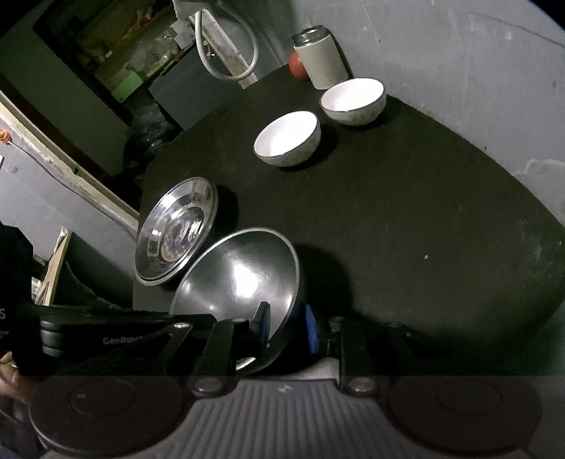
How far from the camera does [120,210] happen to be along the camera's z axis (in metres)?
0.927

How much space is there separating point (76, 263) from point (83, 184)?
0.437 metres

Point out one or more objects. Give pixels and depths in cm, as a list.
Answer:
- bowl (243, 278): 21.1 cm
- hose (201, 46): 51.6 cm

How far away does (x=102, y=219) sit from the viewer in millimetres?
892

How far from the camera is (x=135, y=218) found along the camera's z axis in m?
0.990

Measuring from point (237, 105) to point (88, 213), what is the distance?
805 millimetres

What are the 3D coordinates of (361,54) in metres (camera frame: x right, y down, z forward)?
(0.104, -0.274, 0.289)

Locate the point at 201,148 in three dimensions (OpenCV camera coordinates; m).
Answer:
(-0.174, -0.195, 0.478)

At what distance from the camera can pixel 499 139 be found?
0.541 ft

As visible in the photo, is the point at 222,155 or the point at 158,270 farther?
the point at 222,155

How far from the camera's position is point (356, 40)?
0.886 ft

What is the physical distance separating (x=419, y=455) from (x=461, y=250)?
0.602 feet

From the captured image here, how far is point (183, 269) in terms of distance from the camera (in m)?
0.280

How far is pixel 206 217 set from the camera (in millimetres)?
313

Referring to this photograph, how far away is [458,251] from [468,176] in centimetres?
8.1

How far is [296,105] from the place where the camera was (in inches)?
15.39

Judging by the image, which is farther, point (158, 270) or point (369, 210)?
point (158, 270)

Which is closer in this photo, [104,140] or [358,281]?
[358,281]
